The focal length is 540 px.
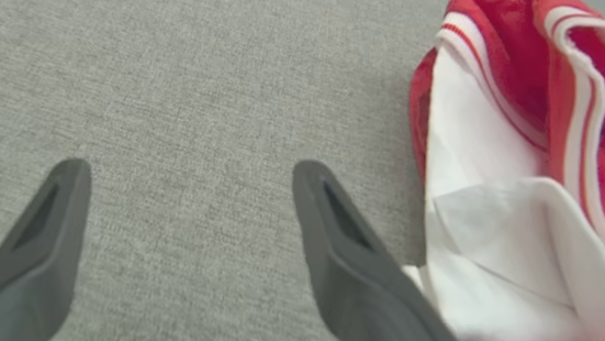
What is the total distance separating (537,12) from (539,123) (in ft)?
0.126

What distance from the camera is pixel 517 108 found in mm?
199

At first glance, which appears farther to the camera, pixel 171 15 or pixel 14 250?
pixel 171 15

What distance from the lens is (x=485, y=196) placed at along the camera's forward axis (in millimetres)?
161

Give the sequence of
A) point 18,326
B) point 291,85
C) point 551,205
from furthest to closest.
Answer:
1. point 291,85
2. point 551,205
3. point 18,326

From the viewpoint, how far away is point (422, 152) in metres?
0.210

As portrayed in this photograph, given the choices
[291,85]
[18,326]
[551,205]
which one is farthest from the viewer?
[291,85]

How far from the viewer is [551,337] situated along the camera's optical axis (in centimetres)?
16.1

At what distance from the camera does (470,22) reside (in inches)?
7.83

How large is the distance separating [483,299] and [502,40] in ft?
0.307

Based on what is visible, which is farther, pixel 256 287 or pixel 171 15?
pixel 171 15

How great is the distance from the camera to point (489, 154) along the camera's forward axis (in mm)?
185

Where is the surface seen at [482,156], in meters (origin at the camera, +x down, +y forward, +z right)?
(-0.005, 0.183, 0.056)

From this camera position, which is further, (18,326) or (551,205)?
(551,205)

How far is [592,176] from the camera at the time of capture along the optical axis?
0.169 metres

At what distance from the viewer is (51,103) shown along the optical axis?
0.173 metres

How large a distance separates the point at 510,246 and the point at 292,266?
6.1 centimetres

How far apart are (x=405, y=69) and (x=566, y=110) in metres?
0.092

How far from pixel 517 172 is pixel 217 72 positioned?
112mm

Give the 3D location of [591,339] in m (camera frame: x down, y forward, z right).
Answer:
(0.044, 0.156, 0.074)

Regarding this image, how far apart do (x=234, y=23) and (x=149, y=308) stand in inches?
5.60

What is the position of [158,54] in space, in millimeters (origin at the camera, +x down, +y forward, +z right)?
(-46, 208, -57)

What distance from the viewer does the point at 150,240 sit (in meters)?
0.154
